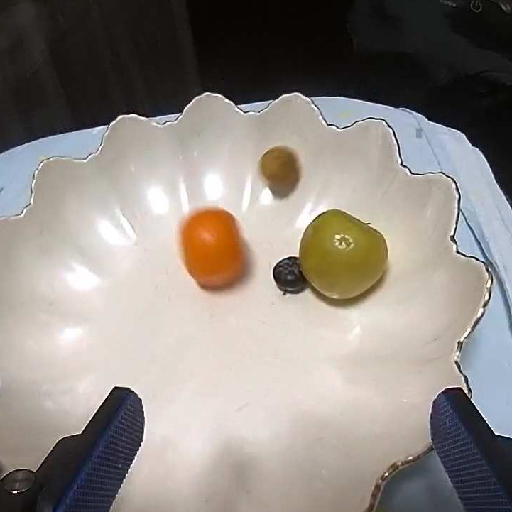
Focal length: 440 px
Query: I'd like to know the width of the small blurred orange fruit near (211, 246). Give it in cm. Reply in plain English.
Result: The small blurred orange fruit near (211, 246) is roughly 3.7 centimetres across.
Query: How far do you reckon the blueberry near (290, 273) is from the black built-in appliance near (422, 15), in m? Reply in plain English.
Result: The direct distance between the blueberry near (290, 273) and the black built-in appliance near (422, 15) works out to 0.292 metres.
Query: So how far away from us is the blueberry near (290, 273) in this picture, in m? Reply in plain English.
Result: Looking through the camera, the blueberry near (290, 273) is about 0.251 metres away.
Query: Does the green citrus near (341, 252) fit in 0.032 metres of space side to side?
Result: No.
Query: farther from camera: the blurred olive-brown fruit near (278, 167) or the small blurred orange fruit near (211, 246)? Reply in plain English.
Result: From the camera's viewpoint, the farther of the blurred olive-brown fruit near (278, 167) and the small blurred orange fruit near (211, 246) is the blurred olive-brown fruit.
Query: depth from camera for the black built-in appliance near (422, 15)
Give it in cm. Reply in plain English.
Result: Relative to the camera, the black built-in appliance near (422, 15) sits at a depth of 34.8 centimetres.
